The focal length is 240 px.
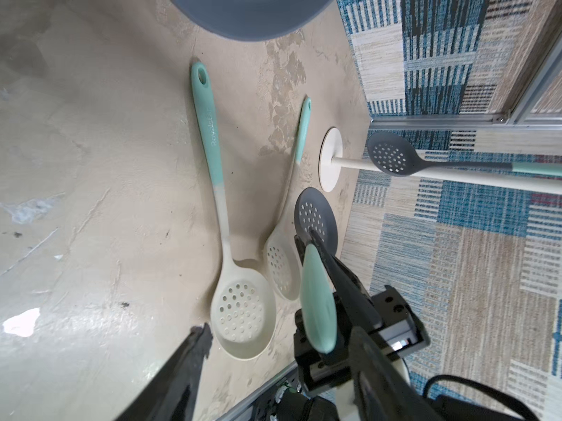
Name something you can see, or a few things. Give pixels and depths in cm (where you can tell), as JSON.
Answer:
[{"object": "small cream skimmer", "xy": [281, 266]}, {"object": "large cream skimmer", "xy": [241, 313], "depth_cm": 31.5}]

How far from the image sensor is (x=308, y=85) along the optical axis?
415 mm

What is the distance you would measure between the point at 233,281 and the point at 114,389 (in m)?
0.147

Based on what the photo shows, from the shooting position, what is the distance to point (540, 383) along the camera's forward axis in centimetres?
54.6

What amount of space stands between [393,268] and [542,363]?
34.7 centimetres

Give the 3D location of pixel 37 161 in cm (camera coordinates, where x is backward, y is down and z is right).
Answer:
(-14.6, -2.9, -15.3)

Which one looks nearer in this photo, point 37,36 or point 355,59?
point 37,36

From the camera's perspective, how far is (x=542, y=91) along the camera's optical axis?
0.521 metres

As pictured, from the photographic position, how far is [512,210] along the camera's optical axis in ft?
2.076

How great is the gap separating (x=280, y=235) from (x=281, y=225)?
0.050 ft

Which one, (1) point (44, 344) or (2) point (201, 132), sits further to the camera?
(2) point (201, 132)

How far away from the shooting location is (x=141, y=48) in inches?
7.21

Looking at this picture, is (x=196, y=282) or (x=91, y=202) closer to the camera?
(x=91, y=202)

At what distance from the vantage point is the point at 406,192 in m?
0.777

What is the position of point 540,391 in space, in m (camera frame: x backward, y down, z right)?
(-0.543, 0.379, 0.582)

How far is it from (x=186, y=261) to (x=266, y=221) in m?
0.146

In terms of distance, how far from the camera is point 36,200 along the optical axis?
14.9cm

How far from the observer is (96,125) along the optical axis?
0.168m
